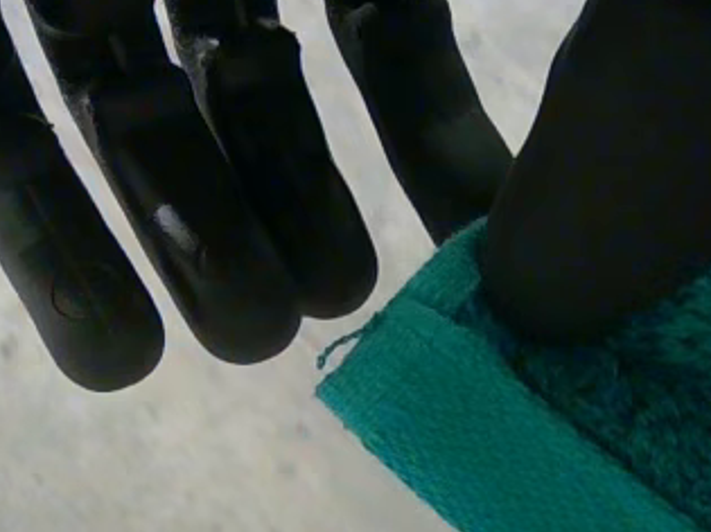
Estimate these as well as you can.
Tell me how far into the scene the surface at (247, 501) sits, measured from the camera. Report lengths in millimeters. 626 millimeters
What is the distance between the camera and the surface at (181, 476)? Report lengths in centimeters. 63.8 centimeters
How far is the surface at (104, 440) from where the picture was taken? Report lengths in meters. 0.654 meters
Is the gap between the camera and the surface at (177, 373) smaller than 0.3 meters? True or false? False
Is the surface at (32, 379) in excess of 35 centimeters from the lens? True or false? True
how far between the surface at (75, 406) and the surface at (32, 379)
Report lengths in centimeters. 4.4 centimeters
